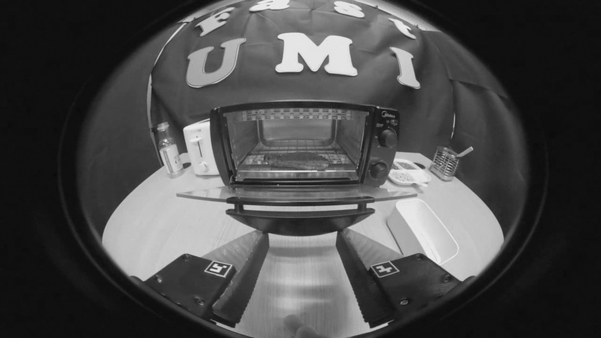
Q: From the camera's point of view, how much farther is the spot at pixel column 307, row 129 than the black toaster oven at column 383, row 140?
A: 212 mm
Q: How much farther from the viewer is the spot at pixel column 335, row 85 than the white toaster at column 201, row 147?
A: 217 mm
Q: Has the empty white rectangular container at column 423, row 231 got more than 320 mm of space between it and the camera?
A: no
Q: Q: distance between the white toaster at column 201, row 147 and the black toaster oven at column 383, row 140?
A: 397 mm
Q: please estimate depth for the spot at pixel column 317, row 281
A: 133 mm
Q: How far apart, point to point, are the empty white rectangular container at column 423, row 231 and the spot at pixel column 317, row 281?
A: 194 mm
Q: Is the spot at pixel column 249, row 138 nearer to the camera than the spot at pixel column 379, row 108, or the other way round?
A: the spot at pixel column 379, row 108
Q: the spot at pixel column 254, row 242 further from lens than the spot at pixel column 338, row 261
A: no
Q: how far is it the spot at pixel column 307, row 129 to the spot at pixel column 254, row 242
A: 400 mm
